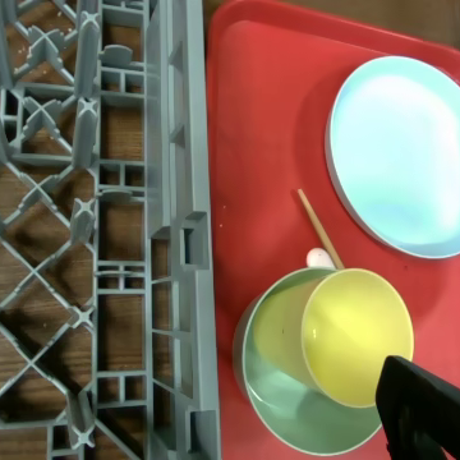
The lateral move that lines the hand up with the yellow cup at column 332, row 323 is 94 mm to the right.
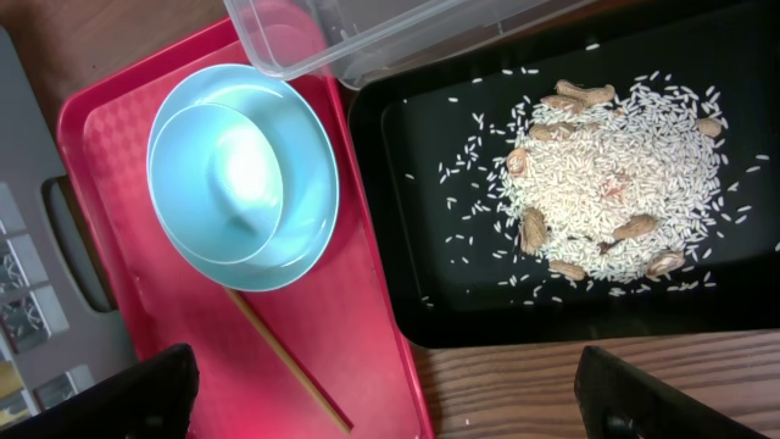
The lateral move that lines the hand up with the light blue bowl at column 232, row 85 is 124 mm to the left.
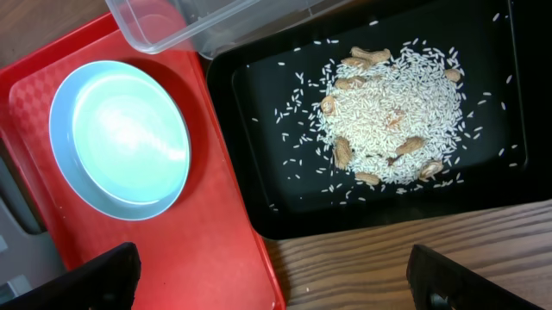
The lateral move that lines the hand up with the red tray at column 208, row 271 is 84 mm to the left.
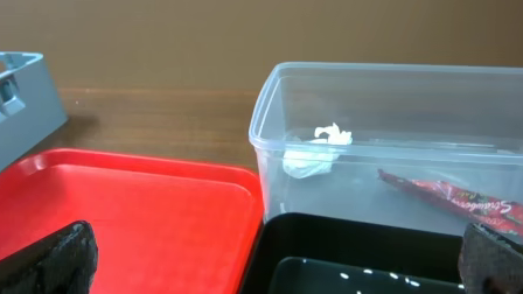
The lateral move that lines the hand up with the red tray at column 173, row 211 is 104 mm to the left.
